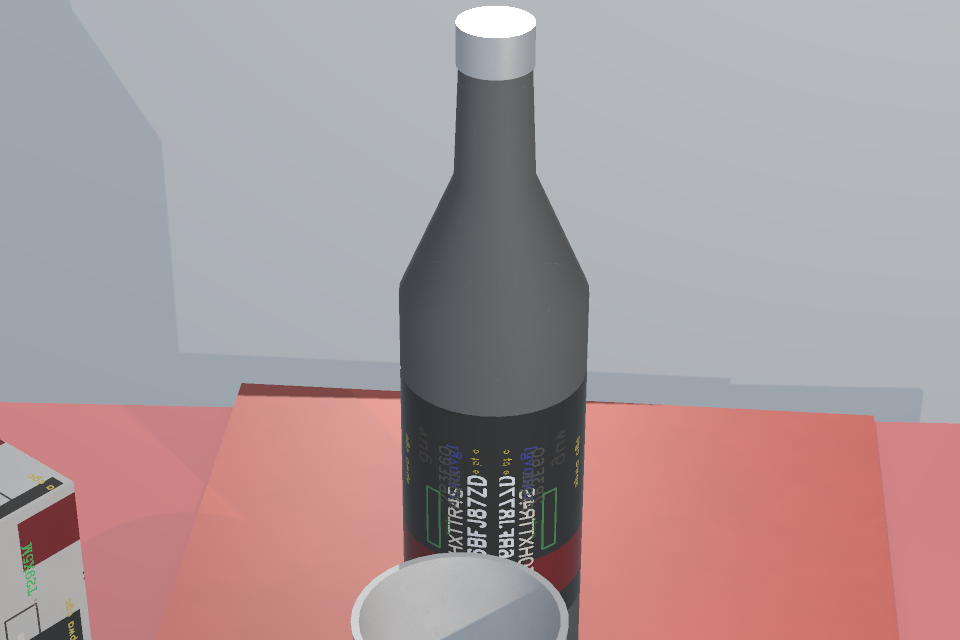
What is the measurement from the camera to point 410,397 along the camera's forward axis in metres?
0.888

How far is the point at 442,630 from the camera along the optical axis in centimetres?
87.5

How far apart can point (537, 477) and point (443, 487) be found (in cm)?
3.8

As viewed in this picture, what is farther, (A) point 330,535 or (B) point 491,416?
(A) point 330,535

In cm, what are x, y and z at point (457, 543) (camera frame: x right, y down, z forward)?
(-0.9, 9.1, 90.4)

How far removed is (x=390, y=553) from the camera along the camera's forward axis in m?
1.040

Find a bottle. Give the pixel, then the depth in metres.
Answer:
[495,335], 0.850 metres

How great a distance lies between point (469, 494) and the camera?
0.889m

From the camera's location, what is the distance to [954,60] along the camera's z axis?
129.2 centimetres

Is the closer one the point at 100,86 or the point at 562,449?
the point at 562,449

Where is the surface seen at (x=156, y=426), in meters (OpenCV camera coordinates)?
(-0.166, 0.055, 1.133)

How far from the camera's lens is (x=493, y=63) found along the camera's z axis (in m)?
0.815

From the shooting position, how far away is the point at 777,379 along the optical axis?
141.1 cm

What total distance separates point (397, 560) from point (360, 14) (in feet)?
1.275

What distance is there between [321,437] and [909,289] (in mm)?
435

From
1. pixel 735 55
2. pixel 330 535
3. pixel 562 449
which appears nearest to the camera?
pixel 562 449

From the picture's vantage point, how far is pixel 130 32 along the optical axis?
1303 millimetres

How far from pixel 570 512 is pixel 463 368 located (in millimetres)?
93
